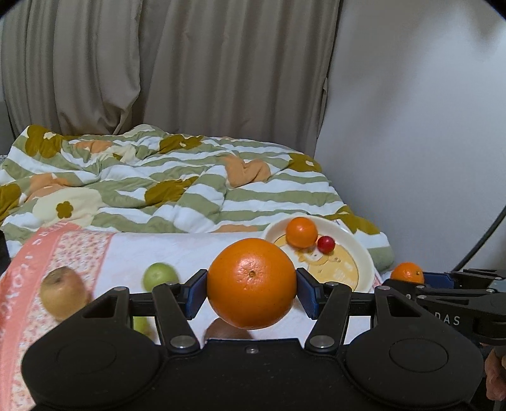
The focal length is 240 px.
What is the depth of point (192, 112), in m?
1.30
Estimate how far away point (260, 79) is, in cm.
121.3
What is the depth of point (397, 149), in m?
0.78
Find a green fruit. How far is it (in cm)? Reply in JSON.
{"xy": [158, 273], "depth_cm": 27.6}
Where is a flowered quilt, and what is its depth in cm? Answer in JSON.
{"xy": [146, 179], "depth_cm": 81.0}
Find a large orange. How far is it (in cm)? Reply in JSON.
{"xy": [252, 280], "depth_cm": 12.4}
